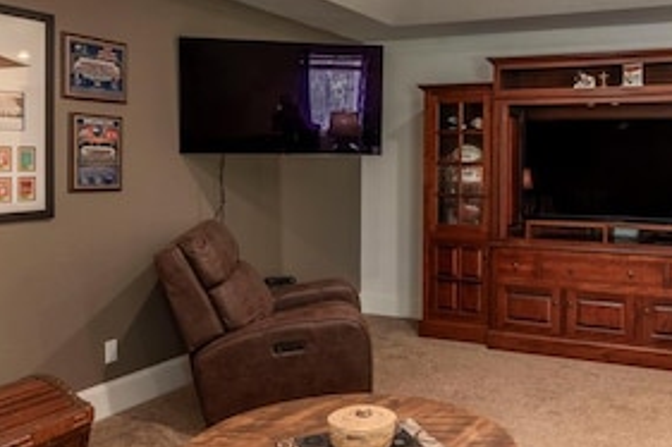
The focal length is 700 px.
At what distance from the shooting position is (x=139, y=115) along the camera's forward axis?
3929 mm

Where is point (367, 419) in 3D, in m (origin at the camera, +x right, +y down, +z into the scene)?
(0.11, 0.57, 2.10)

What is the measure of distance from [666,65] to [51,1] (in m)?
3.64

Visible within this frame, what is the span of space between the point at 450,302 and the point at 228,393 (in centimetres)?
231

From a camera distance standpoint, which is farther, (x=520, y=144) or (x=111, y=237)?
(x=520, y=144)

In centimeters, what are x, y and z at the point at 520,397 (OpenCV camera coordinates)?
(104, 97, 388)

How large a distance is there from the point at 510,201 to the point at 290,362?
227 centimetres

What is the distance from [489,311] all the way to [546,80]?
5.62 ft

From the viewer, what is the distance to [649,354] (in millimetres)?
4352

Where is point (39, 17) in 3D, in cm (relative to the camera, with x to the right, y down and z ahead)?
(-132, -94, 338)

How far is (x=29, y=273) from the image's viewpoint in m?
3.46

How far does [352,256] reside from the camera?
595 cm

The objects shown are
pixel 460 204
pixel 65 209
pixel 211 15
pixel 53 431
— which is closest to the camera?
pixel 53 431

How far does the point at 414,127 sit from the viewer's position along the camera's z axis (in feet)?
18.9

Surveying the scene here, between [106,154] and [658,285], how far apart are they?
3363 mm

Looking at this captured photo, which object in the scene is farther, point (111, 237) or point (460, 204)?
point (460, 204)

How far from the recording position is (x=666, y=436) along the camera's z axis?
3252mm

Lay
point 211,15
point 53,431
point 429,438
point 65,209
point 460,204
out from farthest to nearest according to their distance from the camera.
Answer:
point 460,204 > point 211,15 > point 65,209 > point 53,431 > point 429,438

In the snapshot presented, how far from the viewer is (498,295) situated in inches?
193

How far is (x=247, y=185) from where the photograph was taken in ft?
15.4

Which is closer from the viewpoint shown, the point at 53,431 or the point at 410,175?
the point at 53,431

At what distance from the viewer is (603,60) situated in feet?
14.6

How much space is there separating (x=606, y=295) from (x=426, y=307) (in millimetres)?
1375
